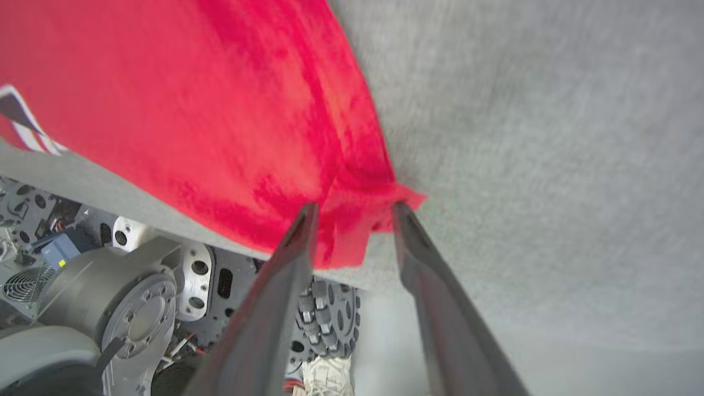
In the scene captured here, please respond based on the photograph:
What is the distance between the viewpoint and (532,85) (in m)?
0.095

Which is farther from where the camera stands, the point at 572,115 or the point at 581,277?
the point at 581,277

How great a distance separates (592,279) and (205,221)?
205 millimetres

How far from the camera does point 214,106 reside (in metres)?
0.124

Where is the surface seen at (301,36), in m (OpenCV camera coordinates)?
(-0.019, -0.059, 0.098)

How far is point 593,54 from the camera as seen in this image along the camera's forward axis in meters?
0.087

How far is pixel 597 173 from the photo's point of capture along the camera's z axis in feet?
0.332

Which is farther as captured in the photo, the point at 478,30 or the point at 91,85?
the point at 91,85

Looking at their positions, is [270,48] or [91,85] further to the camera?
[91,85]

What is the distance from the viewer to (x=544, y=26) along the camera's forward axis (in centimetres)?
8.8

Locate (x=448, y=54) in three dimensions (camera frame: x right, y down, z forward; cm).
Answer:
(3.4, -5.1, 9.6)

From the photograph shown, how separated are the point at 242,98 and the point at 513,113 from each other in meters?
0.110

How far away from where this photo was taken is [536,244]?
120 mm

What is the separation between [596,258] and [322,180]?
126 millimetres

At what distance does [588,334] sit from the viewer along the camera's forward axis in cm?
13.8

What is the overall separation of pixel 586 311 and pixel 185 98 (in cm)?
21.9

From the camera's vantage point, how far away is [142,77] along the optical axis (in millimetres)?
124

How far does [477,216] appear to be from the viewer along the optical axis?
0.390 feet

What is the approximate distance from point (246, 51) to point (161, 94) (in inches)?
2.10

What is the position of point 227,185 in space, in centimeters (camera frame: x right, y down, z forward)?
(-6.7, -0.7, 14.6)

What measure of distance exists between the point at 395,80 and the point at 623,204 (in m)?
0.102
